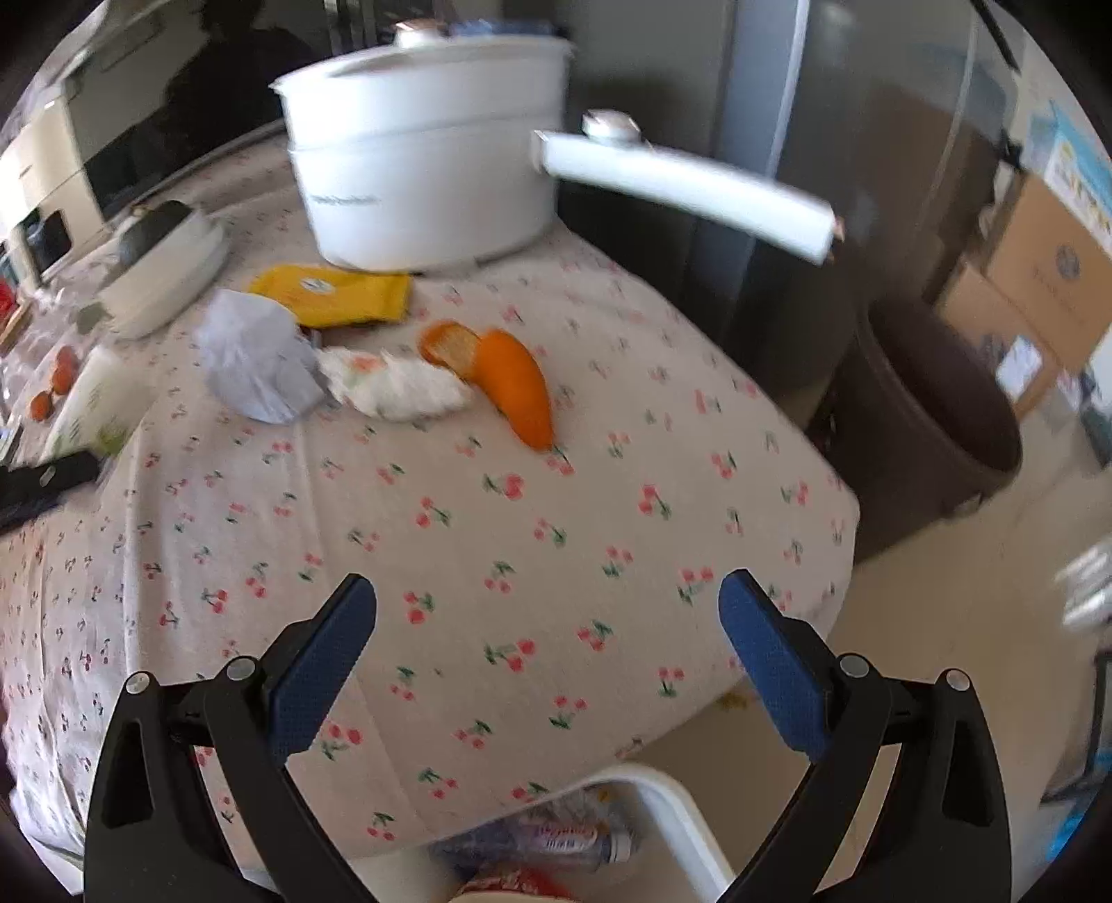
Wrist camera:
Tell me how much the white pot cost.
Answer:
Can't tell from the photo.
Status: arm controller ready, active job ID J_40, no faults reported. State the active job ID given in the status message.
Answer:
The active job ID is J_40.
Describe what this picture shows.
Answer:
A gripper is held over a table with a cherry-patterned cloth, on which are a white pot, a yellow packet, crumpled tissues and a piece of orange peel, with a dark bin and cardboard boxes to the right.
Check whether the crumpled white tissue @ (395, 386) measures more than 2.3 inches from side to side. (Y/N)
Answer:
N
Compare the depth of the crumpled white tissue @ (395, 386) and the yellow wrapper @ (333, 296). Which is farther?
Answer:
yellow wrapper
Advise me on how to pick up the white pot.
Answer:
Grip it firmly by its handle and keep it level, in case there is something inside.
